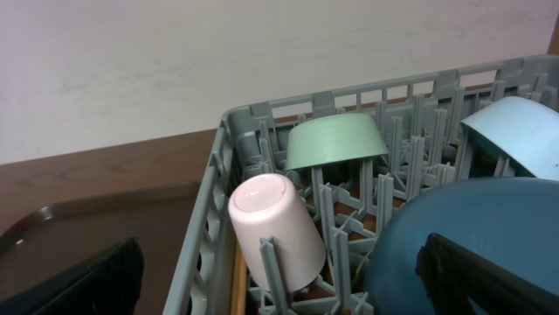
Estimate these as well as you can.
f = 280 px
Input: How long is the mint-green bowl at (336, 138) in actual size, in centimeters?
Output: It's 9.7 cm long.
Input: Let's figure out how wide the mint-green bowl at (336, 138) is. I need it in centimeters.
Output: roughly 4.8 cm
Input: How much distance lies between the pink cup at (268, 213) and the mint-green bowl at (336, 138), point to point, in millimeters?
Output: Close to 116 mm.
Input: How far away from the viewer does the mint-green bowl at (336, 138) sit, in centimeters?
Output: Its depth is about 28.5 cm.
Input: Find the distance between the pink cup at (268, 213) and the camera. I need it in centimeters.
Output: Somewhere near 21.2 cm.
